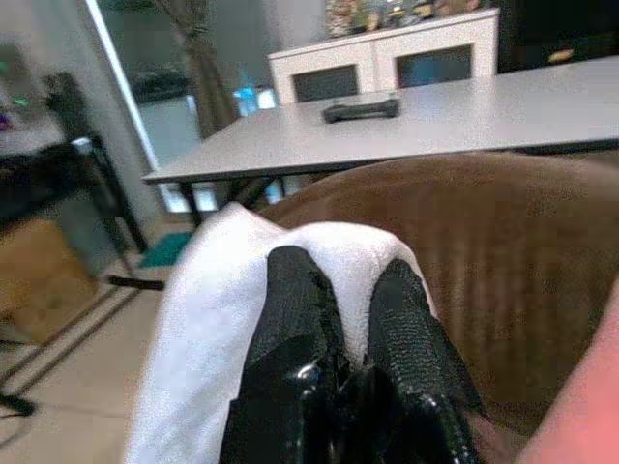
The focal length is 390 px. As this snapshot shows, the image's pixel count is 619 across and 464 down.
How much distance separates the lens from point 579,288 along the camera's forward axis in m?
0.48

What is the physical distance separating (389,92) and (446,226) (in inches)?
30.60

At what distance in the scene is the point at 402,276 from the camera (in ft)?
0.24

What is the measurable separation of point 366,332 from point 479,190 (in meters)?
0.55

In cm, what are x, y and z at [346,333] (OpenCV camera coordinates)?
(0.6, 1.8, 6.7)

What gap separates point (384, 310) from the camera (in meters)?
0.07

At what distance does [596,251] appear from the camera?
0.47 metres

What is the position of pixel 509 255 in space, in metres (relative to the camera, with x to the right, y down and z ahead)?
(0.265, 0.037, 0.525)

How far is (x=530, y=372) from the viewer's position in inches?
20.73

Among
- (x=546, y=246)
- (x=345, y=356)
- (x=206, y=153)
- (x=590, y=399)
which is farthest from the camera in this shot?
(x=206, y=153)

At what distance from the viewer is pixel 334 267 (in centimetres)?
7.5

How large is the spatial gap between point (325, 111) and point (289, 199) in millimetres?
403

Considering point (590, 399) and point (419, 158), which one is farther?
point (419, 158)

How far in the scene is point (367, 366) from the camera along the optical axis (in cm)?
6.1

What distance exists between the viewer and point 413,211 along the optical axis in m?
0.59

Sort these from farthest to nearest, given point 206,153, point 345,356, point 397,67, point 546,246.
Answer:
point 397,67 → point 206,153 → point 546,246 → point 345,356

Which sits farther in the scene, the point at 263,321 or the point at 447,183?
the point at 447,183

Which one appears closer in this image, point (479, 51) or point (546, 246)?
point (546, 246)

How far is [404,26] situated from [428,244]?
88.9 cm

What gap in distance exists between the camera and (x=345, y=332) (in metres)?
0.07

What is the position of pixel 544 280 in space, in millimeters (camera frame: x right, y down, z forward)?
(298, 67, 502)

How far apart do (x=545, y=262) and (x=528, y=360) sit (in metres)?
0.14

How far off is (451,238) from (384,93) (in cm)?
78.5
